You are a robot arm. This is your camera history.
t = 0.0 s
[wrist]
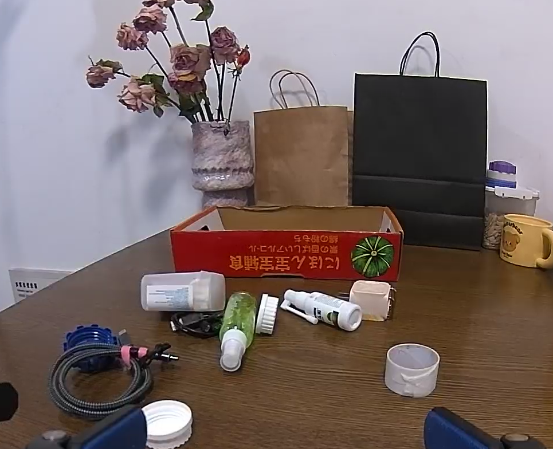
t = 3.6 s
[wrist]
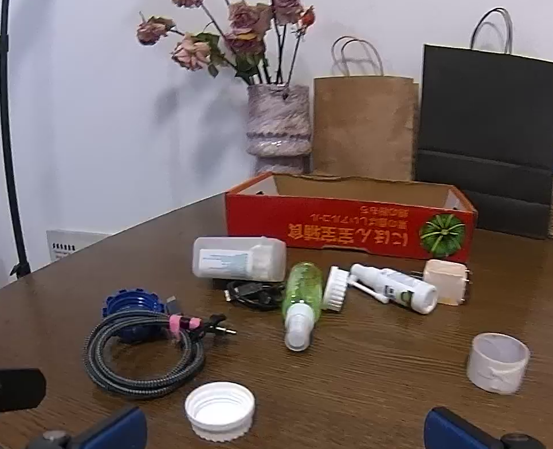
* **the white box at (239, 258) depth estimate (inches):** 16.1
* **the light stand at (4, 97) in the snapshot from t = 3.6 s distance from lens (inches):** 32.6
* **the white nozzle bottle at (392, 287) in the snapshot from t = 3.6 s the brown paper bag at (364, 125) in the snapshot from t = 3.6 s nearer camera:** white nozzle bottle
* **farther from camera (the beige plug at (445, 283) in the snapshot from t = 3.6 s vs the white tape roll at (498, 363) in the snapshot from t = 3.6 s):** beige plug
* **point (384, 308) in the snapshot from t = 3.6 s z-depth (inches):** 15.4
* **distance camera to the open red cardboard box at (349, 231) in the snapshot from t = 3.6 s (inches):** 21.5
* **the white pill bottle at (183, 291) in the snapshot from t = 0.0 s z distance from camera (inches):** 17.5
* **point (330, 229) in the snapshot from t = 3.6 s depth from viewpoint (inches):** 21.6
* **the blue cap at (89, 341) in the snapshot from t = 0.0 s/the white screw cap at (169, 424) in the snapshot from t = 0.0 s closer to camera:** white screw cap
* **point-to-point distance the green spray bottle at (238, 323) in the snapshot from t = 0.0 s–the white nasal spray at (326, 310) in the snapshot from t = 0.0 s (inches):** 3.9
